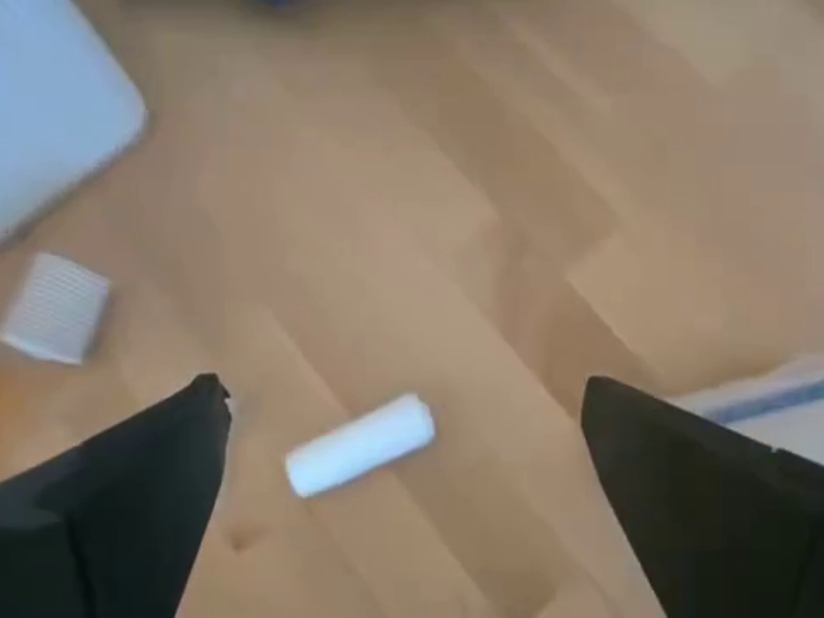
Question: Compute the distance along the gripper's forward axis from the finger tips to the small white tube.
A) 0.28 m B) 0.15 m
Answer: B) 0.15 m

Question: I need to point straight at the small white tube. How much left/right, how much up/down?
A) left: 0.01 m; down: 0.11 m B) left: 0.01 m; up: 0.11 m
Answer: A) left: 0.01 m; down: 0.11 m

